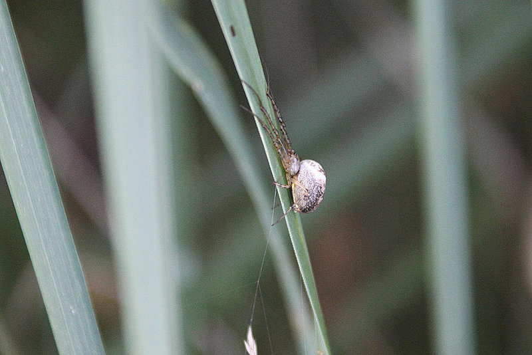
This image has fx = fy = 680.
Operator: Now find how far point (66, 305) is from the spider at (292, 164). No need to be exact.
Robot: 3 cm
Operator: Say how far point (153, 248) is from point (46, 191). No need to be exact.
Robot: 1 cm
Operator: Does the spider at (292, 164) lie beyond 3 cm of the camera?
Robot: Yep
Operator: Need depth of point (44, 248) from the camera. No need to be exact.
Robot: 4 cm
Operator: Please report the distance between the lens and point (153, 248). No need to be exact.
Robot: 5 cm
